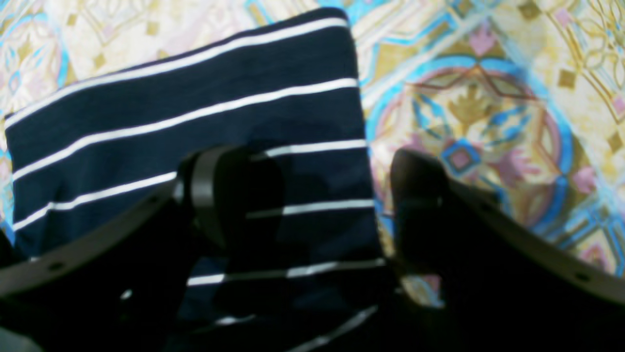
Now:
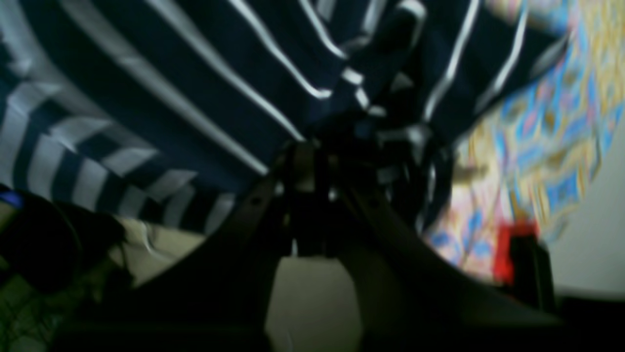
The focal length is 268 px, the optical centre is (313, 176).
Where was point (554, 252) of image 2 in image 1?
out of view
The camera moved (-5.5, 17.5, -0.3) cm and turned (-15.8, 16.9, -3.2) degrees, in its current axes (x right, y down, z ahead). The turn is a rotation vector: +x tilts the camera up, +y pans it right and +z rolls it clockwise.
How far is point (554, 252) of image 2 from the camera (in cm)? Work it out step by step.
Same point in image 1: out of view, so can't triangulate
Depth ≈ 24.3 cm
